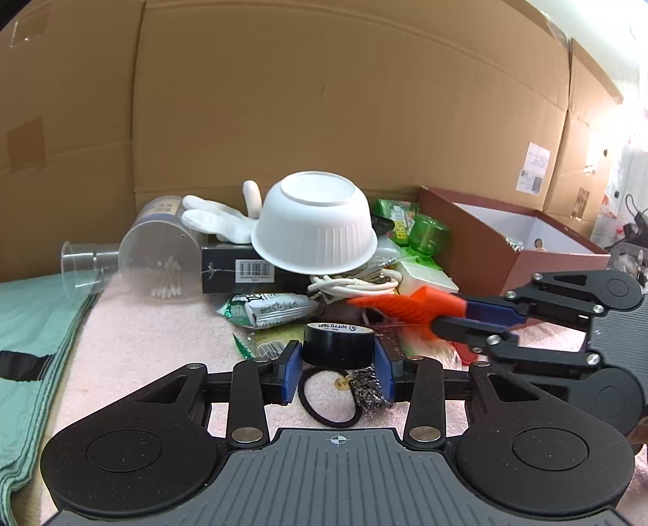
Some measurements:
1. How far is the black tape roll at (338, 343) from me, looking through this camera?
I'd estimate 5.0 in.
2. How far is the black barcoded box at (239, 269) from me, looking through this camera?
I'd estimate 10.3 in.
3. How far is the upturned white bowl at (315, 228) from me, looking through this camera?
I'd estimate 8.9 in.
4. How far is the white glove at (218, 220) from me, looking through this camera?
I'd estimate 10.7 in.
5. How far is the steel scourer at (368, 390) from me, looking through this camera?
I'd estimate 8.0 in.
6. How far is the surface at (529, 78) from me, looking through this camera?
I'd estimate 12.9 in.
